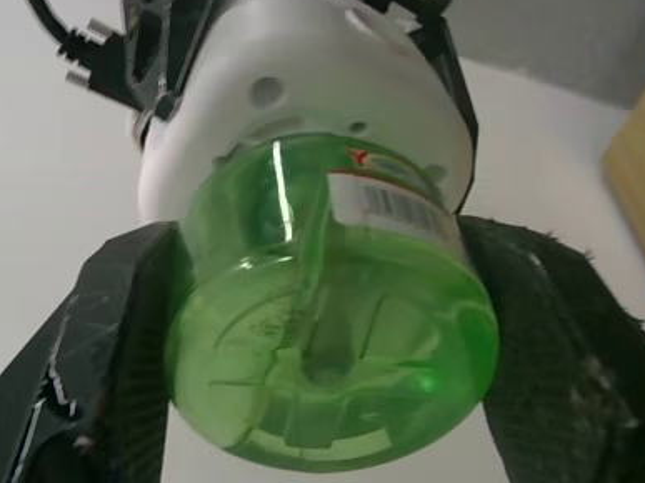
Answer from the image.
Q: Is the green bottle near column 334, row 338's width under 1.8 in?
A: yes
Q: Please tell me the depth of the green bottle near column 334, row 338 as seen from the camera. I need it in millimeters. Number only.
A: 77
